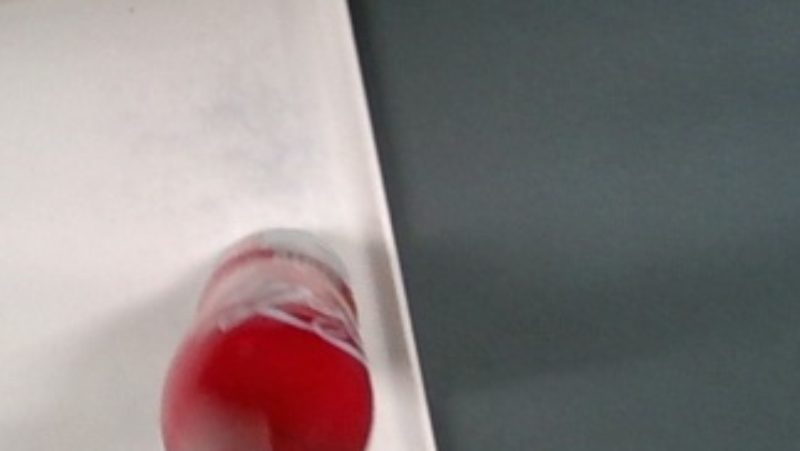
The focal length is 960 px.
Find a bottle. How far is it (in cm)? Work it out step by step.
Location: (268, 382)
Edges: (164, 441), (365, 441)
Apparent span = 365 − 164 = 201 px
Actual span ≈ 4.6 cm
Distance = focal length × actual span / apparent span = 960 × 4.6 / 201 = 22.0 cm
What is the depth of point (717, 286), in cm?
33.7
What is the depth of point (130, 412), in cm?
33.8
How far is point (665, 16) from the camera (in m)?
0.327
